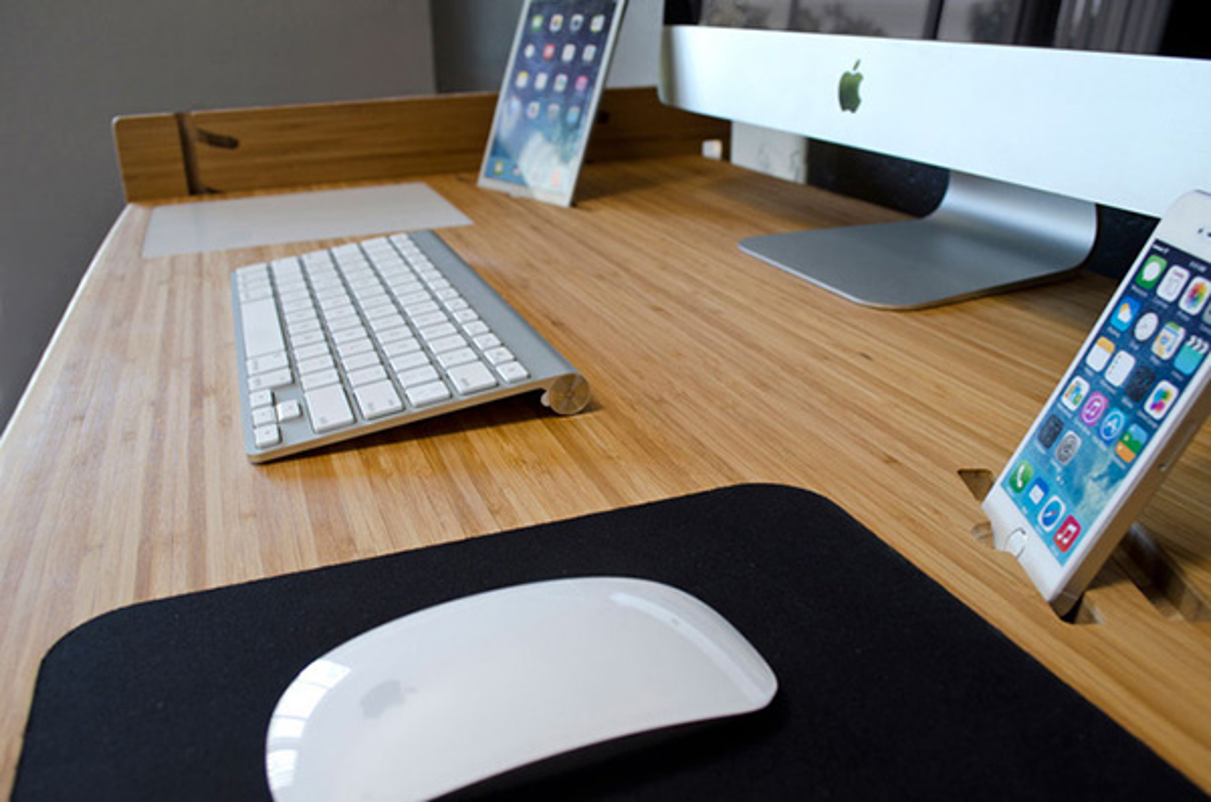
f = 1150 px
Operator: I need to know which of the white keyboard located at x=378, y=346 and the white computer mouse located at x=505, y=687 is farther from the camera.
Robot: The white keyboard, by depth.
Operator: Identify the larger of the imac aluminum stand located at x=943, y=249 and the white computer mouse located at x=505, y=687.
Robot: The imac aluminum stand is physically larger.
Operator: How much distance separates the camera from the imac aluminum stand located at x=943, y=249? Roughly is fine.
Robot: Close to 55 centimetres.
